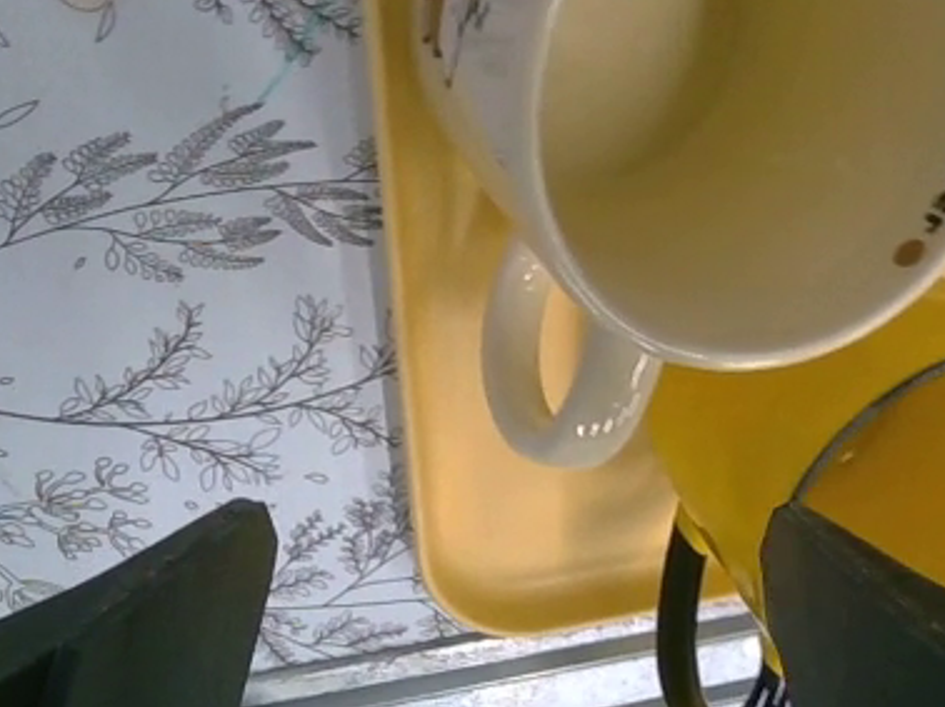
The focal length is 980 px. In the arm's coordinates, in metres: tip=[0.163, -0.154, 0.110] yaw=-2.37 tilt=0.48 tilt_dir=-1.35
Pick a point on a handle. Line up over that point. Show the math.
Handle: pixel (591, 425)
Where the gripper would land: (413, 301)
Offset right in the image ~ 0.023 m
Offset up in the image ~ -0.003 m
Image right, in the arm's axes = (cos(yaw), sin(yaw)) = (cos(-2.37), sin(-2.37)) = (-0.717, -0.697)
Image up, in the arm's axes = (-sin(yaw), cos(yaw)) = (0.697, -0.717)
Move = offset right * image right + offset up * image up = 0.023 * (-0.717, -0.697) + (-0.003) * (0.697, -0.717) = (-0.019, -0.014) m
Goal = tip + move = (0.163, -0.154) + (-0.019, -0.014) = (0.144, -0.168) m
Distance to move = sqrt((-0.019)**2 + (-0.014)**2) = 0.024 m
Lined up already (within 0.02 m)? 0.024 >= 0.02, so no
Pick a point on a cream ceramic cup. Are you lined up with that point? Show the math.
Cream ceramic cup: pixel (728, 23)
Where the gripper would land: (413, 301)
Offset right in the image ~ 0.073 m
Offset up in the image ~ 0.062 m
Image right, in the arm's axes = (cos(yaw), sin(yaw)) = (cos(-2.37), sin(-2.37)) = (-0.717, -0.697)
Image up, in the arm's axes = (-sin(yaw), cos(yaw)) = (0.697, -0.717)
Move = offset right * image right + offset up * image up = 0.073 * (-0.717, -0.697) + 0.062 * (0.697, -0.717) = (-0.009, -0.095) m
Goal = tip + move = (0.163, -0.154) + (-0.009, -0.095) = (0.154, -0.249) m
Distance to move = sqrt((-0.009)**2 + (-0.095)**2) = 0.095 m
Lined up (within 0.02 m)? 0.095 >= 0.02, so no
